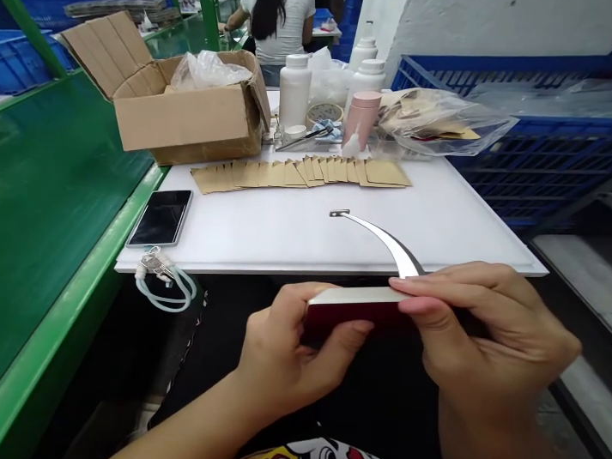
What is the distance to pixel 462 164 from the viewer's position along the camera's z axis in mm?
758

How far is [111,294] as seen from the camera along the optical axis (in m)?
0.361

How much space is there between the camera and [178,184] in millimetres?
499

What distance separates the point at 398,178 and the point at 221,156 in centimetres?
35.2

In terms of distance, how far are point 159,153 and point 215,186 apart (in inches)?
6.79

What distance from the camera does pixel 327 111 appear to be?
70.6 cm

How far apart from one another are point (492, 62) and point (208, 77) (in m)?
1.010

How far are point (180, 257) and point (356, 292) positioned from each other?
295mm

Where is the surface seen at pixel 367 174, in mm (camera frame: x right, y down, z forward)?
(114, -140, 557)

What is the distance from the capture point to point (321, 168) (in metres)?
0.568

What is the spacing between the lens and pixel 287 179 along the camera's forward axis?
20.83 inches

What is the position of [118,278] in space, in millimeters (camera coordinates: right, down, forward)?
(-273, 95, 365)

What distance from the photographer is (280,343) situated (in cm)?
15.5

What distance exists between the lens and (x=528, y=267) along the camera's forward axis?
432 millimetres

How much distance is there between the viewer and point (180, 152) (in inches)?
20.73

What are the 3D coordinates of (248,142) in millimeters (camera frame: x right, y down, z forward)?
(-115, -227, 536)

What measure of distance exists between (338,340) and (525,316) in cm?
9.5

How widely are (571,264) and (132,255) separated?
116.4 centimetres
